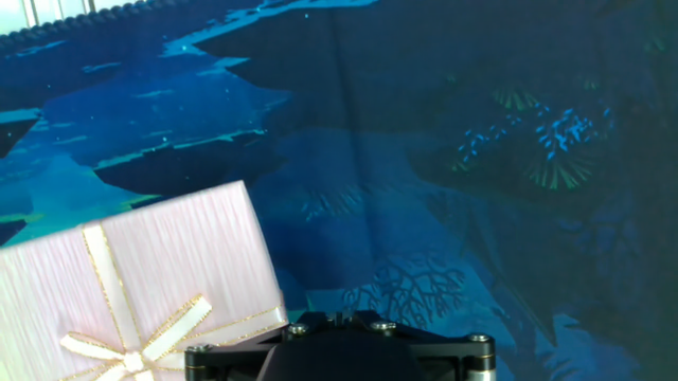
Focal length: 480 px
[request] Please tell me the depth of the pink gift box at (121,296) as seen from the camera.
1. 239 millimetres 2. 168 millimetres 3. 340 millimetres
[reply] 1.
